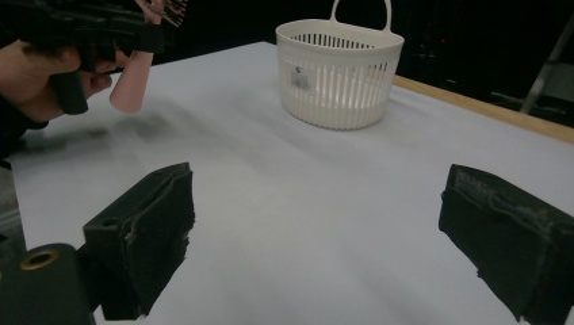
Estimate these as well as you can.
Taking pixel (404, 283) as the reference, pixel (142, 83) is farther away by 3.1 in.
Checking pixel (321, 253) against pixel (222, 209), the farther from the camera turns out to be pixel (222, 209).
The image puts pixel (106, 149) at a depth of 13.2 in.
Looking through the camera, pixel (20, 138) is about 13.9 in away.
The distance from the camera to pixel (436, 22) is 71.3 in.
